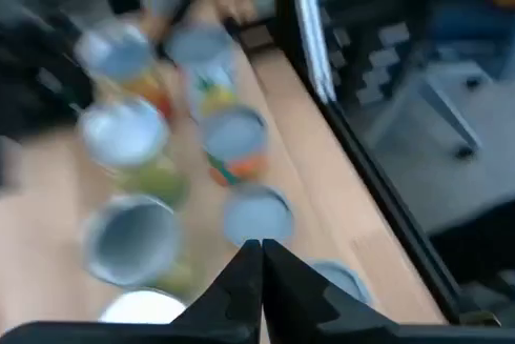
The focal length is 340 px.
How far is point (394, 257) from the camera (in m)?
0.35
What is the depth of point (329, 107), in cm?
44.6
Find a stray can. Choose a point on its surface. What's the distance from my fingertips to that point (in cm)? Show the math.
Where the fingertips would meet: at (258, 252), depth ≈ 11.0 cm
Stray can: at (124, 127), depth ≈ 27.7 cm
Ahead = object depth − fingertip depth = 27.7 − 11.0 = 16.7 cm
Right of the fingertips ≈ -9.4 cm
Down from the fingertips ≈ -7.2 cm
Total distance = √(ahead² + right² + down²) = √(16.7² + (-9.4)² + (-7.2)²) = 20.5 cm
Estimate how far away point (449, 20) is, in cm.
87.7
